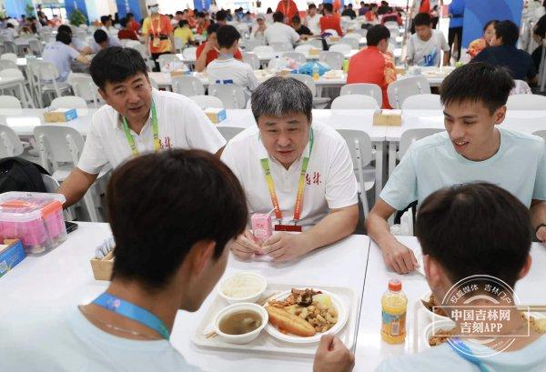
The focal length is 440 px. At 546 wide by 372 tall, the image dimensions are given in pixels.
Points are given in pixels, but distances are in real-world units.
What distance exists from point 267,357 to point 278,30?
792 centimetres

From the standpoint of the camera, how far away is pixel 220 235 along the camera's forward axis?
2.73 ft

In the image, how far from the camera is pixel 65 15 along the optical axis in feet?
57.8

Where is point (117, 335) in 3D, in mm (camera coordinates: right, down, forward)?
(-277, 267, 790)

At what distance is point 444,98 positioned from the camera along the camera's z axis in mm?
1669

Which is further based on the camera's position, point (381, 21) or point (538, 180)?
point (381, 21)

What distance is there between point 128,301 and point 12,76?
6836mm

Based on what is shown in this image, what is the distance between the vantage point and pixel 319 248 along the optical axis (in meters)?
1.76

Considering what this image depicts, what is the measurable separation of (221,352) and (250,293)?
0.26 m

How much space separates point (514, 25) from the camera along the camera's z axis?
4.34 m

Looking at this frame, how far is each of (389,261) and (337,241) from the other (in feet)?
0.91

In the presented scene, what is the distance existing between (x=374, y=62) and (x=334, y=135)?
2.75 meters

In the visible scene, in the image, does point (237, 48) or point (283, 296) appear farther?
point (237, 48)

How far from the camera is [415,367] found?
866mm

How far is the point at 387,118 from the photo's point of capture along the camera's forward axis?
337 cm

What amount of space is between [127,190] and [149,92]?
1711mm

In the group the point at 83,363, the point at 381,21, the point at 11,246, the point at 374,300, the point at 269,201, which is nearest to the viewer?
the point at 83,363

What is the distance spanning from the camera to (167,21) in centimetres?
831

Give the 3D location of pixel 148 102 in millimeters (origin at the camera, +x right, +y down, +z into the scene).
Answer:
(-674, -454, 2396)

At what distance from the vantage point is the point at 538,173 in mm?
1804

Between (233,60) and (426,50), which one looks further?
(426,50)

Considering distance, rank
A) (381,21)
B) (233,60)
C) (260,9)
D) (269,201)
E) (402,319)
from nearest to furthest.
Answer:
(402,319)
(269,201)
(233,60)
(381,21)
(260,9)

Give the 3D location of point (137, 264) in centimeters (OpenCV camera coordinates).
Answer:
(-24, 14, 80)
